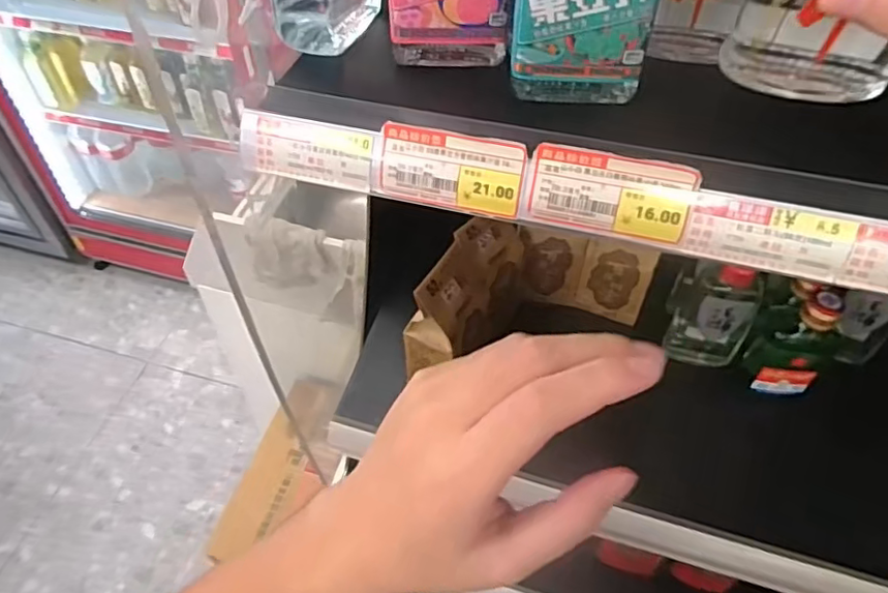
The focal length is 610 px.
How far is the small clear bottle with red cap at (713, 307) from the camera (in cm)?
57.9
